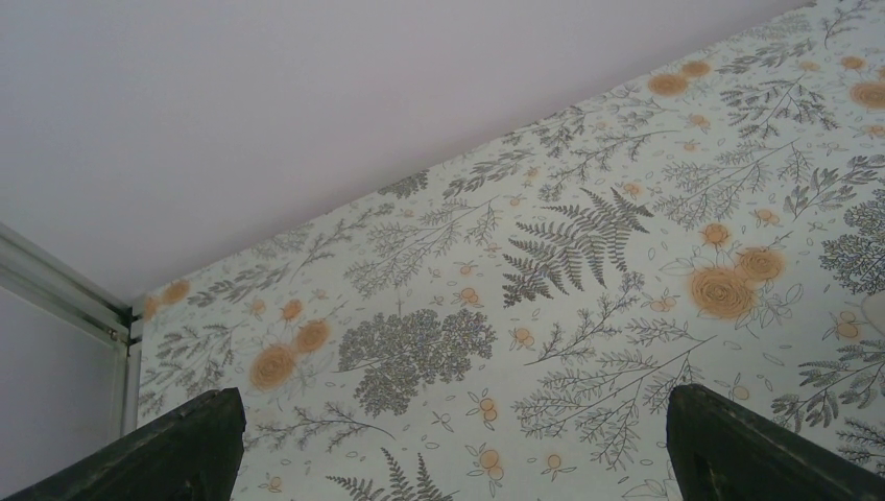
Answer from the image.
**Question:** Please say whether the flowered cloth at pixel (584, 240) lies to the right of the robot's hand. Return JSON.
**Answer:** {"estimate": true}

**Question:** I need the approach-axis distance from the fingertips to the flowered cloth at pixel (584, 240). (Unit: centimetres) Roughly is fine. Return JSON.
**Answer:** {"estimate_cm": 29}

